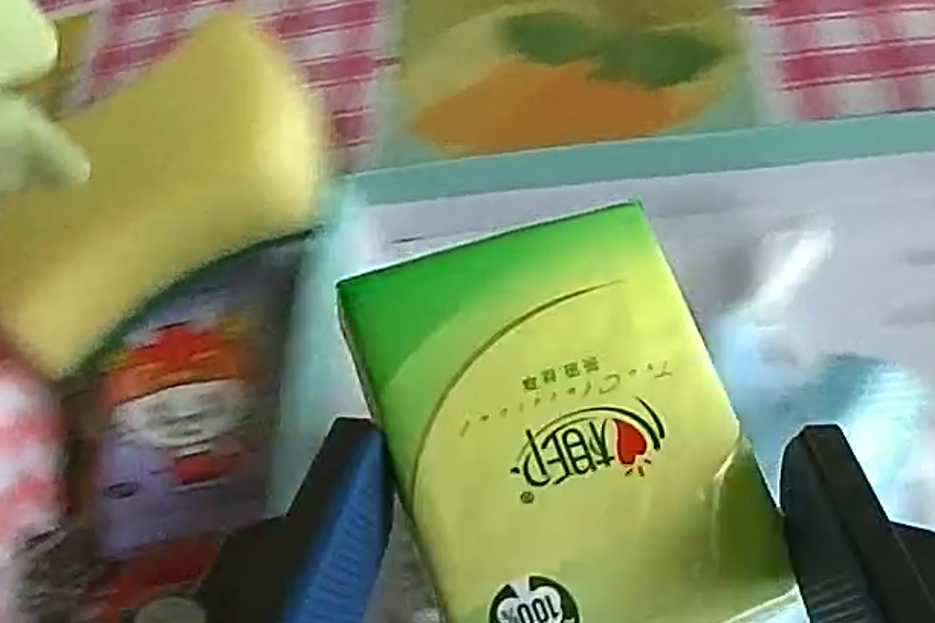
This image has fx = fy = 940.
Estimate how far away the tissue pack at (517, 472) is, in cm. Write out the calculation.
Actual span ~ 4.3 cm
Opposite edges: (404, 514), (727, 396)
Apparent span = sqrt((727 - 404)**2 + (514 - 396)**2) = 344 px
Distance = focal length * actual span / apparent span = 940 * 4.3 / 344 = 11.8 cm
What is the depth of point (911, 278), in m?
0.217
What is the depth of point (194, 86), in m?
0.224
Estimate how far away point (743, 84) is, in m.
0.268
